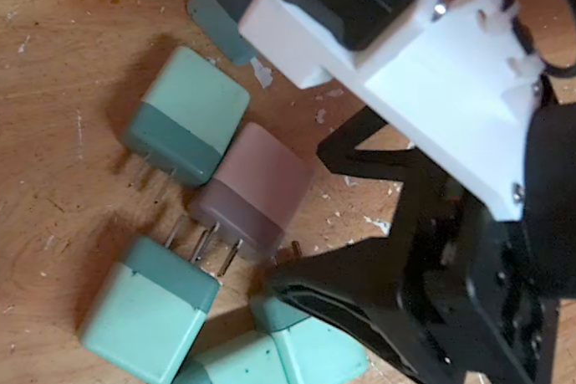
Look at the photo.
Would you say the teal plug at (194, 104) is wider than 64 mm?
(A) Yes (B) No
B
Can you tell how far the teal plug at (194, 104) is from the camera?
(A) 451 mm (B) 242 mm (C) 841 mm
B
